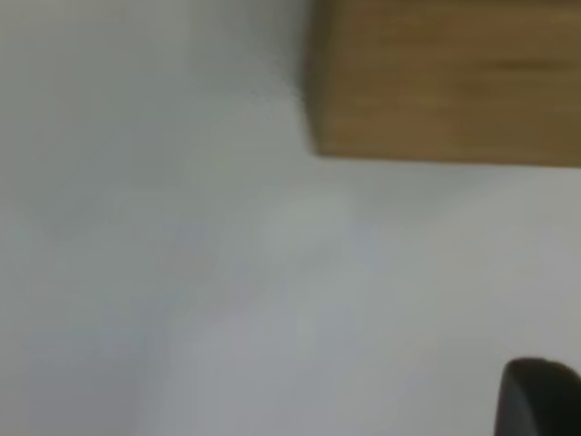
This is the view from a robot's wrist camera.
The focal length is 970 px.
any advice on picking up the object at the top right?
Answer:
grip it firmly by opposite flat sides
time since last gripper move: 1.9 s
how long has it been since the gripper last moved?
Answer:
it's been 1.9 s since the gripper last moved.
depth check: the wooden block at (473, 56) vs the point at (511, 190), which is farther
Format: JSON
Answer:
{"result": "point at (511, 190)"}
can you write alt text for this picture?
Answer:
a blurry close-up of a brown wooden block on a pale surface, with a dark rounded shape in the bottom right corner.
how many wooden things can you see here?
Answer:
just one
